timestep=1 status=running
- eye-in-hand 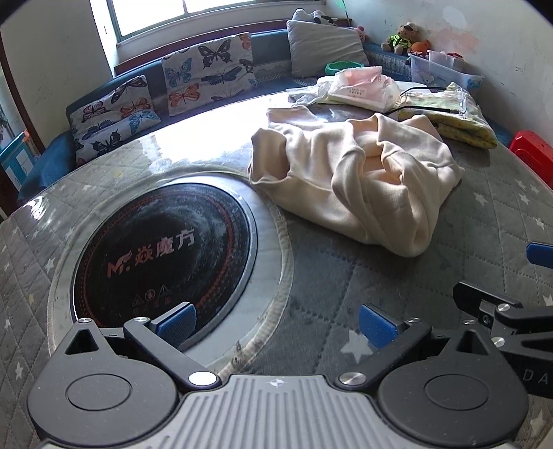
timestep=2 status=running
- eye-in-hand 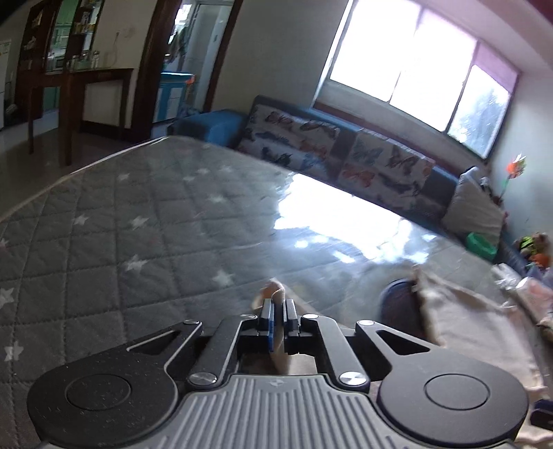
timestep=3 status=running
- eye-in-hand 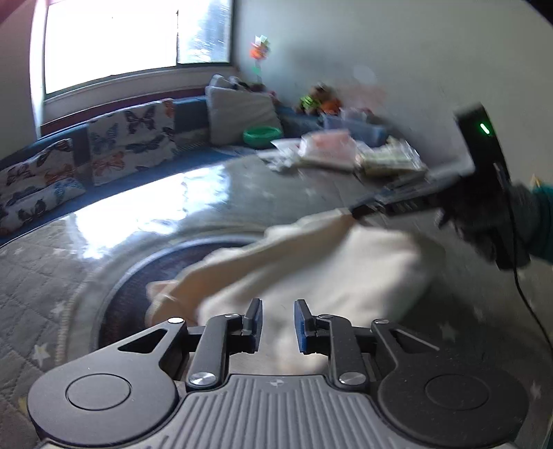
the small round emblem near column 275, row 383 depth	5.9cm
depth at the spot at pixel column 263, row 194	41.2cm
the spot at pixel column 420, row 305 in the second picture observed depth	30.4cm
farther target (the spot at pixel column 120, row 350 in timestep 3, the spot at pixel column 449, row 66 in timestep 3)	the spot at pixel column 449, row 66 in timestep 3
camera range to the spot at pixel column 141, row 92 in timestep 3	183.1cm
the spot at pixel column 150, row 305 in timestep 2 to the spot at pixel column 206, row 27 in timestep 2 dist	421.5cm
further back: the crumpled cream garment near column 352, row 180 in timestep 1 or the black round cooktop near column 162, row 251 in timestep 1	the black round cooktop
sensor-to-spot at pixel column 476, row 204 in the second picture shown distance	156.3cm
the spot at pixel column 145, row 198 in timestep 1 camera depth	31.8cm
